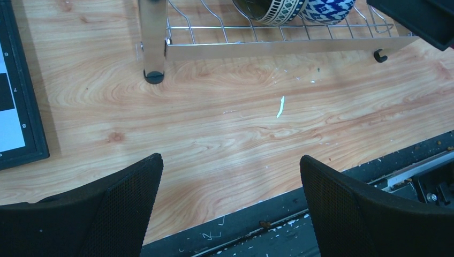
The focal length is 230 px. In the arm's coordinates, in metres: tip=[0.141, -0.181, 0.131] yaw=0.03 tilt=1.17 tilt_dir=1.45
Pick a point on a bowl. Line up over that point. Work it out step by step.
Bowl: at (324, 12)
Spot straight below the gripper: (196, 174)
Offset right in the image ≈ 0.120 m
Offset up in the image ≈ 0.180 m
Image right, in the arm's axes = (cos(yaw), sin(yaw)) = (cos(0.03), sin(0.03)) = (1.000, 0.030)
Image up, in the arm's axes = (-sin(yaw), cos(yaw)) = (-0.030, 1.000)
Move = offset right × image right + offset up × image up = 0.120 × (1.000, 0.030) + 0.180 × (-0.030, 1.000) = (0.115, 0.184) m
New position = tip + move = (0.141, -0.181) + (0.115, 0.184) = (0.256, 0.003) m
Distance to move = √(0.115² + 0.184²) = 0.217 m
Lined up before moving (within 0.02 m)? 0.217 ≥ 0.02, so no
